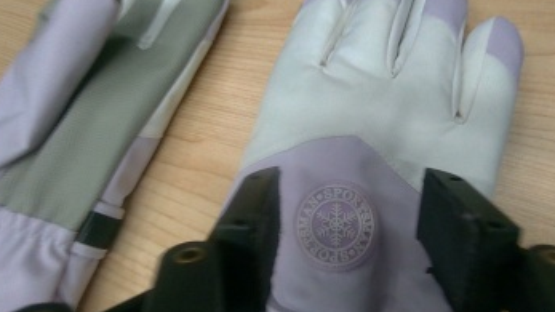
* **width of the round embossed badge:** 1.0 in
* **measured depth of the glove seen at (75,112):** 6.7 in
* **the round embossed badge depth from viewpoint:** 4.2 in
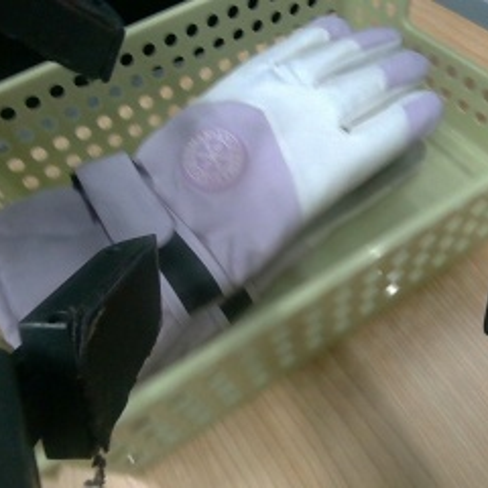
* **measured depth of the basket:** 10.1 in
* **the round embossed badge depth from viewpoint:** 8.0 in
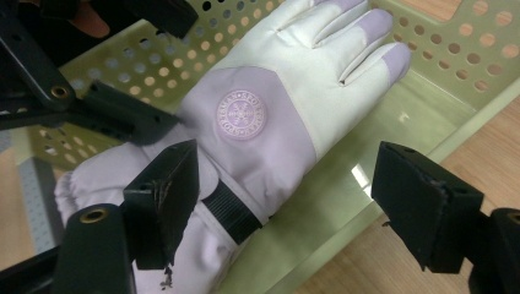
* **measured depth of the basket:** 8.2 in
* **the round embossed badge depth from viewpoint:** 6.1 in
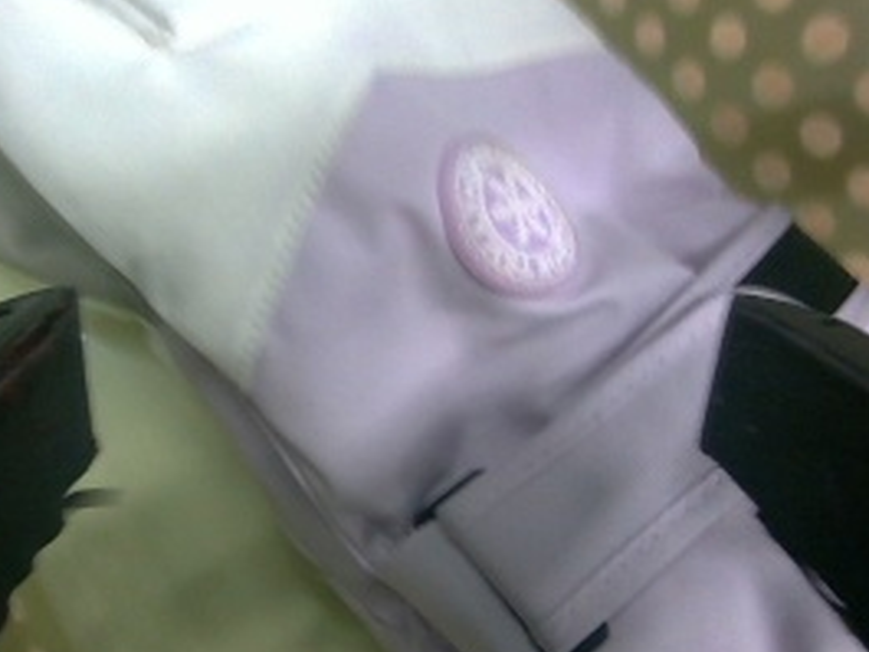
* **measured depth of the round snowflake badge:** 4.6 in
